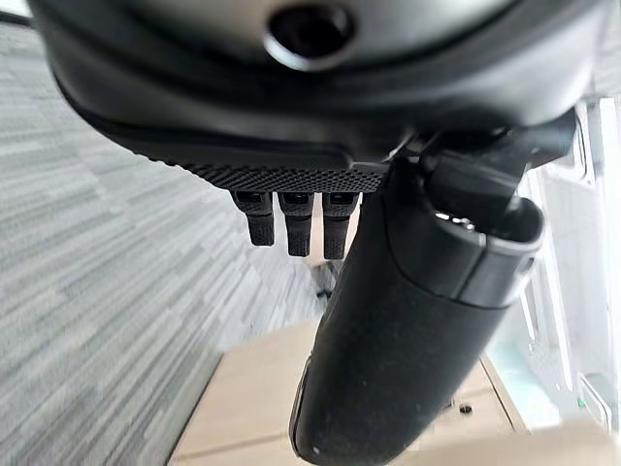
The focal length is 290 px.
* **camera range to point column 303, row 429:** 0.087 metres
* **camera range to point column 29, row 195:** 0.715 metres
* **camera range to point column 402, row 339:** 0.062 metres
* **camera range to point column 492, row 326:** 0.059 metres
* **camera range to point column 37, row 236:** 0.695 metres
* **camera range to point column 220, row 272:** 1.243 metres
